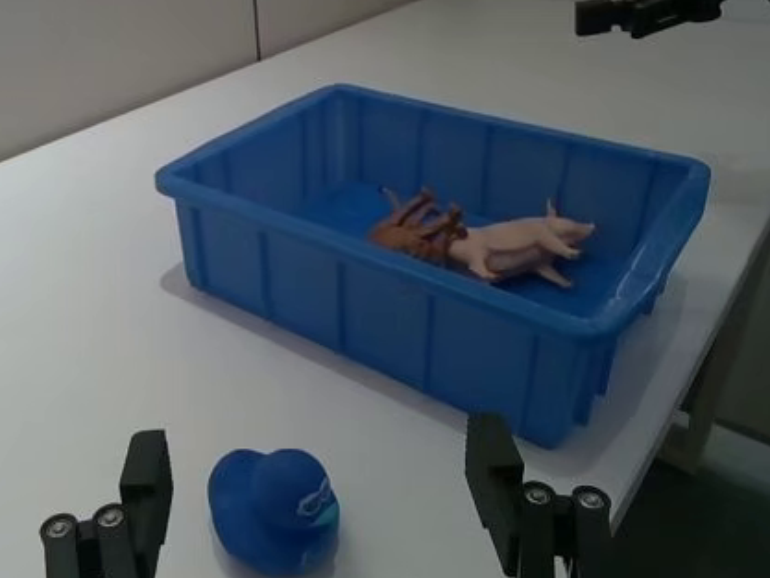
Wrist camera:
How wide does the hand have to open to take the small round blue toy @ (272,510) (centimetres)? Around 4.6 centimetres across.
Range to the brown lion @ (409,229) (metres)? It's about 0.390 metres away.
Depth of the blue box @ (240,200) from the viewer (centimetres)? The blue box @ (240,200) sits about 35.7 centimetres away.
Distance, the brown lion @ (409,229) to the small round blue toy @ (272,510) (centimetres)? About 18.4 centimetres, straight-line.
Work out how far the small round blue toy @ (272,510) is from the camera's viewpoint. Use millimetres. Somewhere near 245 millimetres.
